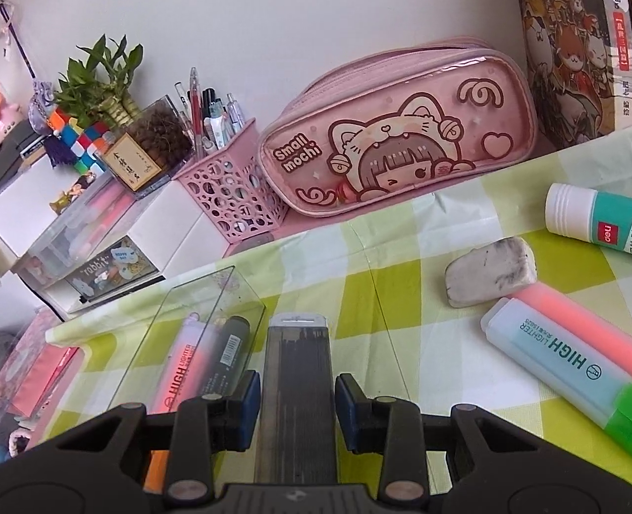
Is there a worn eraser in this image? Yes.
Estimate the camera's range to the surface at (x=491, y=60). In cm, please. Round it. 21 centimetres.
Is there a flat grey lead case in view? Yes.
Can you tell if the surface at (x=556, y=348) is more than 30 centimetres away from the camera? No.
